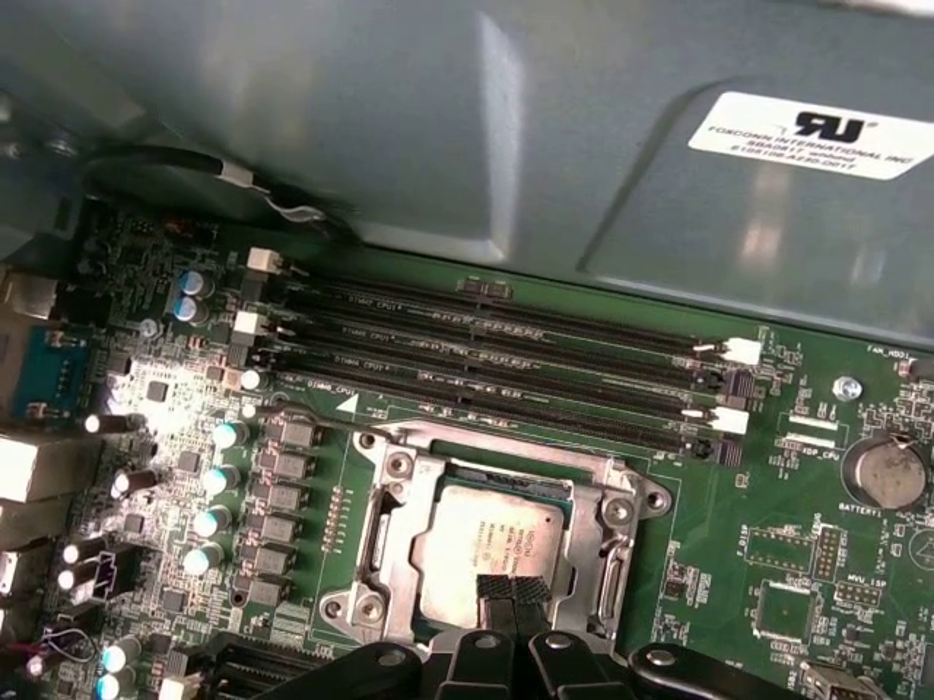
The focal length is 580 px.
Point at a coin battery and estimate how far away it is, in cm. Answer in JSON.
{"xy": [888, 470], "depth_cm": 17.2}
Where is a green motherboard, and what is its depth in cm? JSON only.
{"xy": [761, 582], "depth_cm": 17.8}
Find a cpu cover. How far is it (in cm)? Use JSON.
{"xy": [384, 509], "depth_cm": 18.4}
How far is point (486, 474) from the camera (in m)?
0.182
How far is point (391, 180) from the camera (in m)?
0.142
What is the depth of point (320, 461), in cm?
19.0
